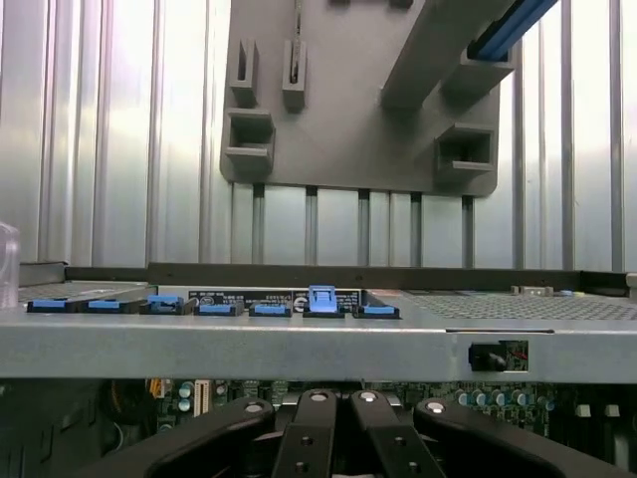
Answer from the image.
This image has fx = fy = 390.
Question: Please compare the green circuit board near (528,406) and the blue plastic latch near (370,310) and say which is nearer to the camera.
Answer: the blue plastic latch

